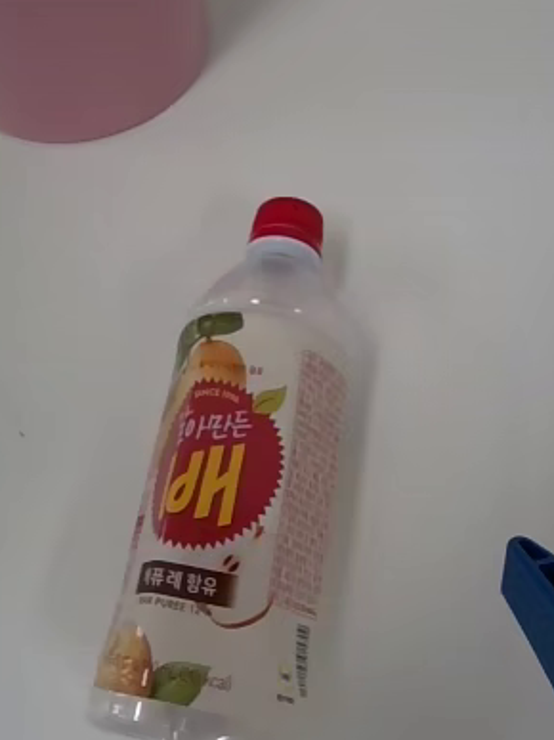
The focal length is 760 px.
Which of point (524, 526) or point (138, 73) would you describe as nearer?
point (524, 526)

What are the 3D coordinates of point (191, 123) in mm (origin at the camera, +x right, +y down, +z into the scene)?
(-45, -131, 395)

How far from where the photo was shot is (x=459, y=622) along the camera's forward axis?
0.928ft

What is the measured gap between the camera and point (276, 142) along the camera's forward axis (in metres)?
0.39

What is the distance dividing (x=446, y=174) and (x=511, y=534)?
178 millimetres

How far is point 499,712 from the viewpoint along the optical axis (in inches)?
10.62

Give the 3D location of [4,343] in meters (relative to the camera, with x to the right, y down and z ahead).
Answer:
(-0.126, -0.012, 0.338)

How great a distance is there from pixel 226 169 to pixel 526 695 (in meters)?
0.27

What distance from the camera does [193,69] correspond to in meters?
0.40

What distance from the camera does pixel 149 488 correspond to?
0.840ft

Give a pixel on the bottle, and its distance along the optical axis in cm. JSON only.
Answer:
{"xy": [232, 486], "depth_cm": 24.2}

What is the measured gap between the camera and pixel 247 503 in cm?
23.9

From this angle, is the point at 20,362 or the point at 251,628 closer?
the point at 251,628

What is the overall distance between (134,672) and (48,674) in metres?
0.08

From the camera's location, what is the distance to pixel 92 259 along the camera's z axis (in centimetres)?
35.8

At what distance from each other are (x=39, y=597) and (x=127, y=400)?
8.8 centimetres

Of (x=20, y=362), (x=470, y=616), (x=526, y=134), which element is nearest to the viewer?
(x=470, y=616)

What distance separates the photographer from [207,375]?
0.855ft
